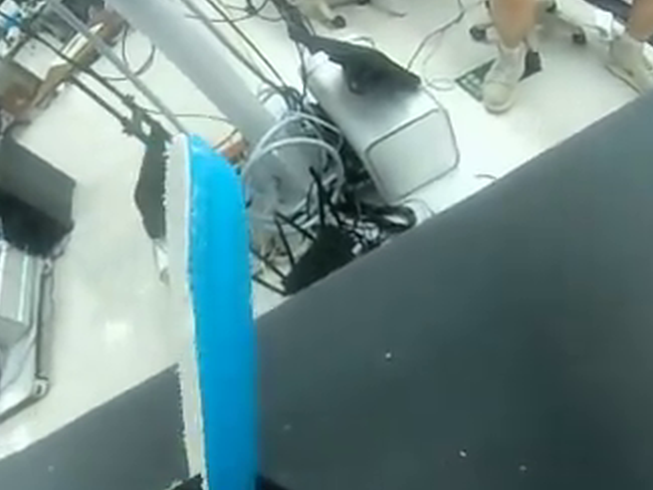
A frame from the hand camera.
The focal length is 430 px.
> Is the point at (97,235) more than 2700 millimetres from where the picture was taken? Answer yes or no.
no
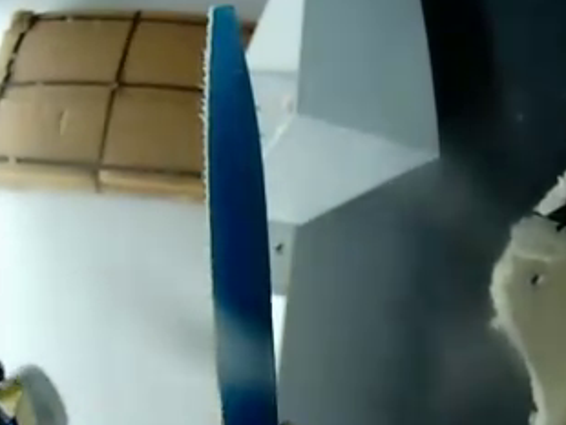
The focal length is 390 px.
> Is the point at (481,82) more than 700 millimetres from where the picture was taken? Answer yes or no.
no
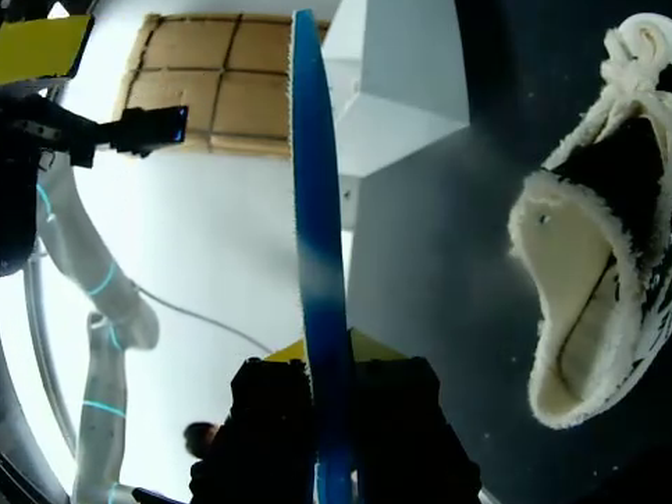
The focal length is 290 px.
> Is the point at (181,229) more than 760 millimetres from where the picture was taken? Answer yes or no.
yes
